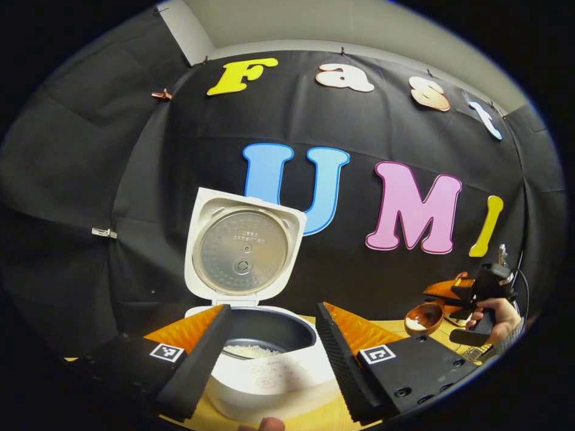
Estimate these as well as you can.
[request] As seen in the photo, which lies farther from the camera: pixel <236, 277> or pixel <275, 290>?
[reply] Pixel <275, 290>, by depth.
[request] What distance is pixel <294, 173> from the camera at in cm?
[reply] 58 cm or so.
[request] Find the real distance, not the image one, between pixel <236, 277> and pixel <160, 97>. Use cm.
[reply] The distance is about 96 cm.
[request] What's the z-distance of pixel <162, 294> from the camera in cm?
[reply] 60 cm.
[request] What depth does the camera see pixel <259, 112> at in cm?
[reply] It's roughly 61 cm from the lens.
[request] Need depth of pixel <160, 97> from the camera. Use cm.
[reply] It's roughly 61 cm from the lens.
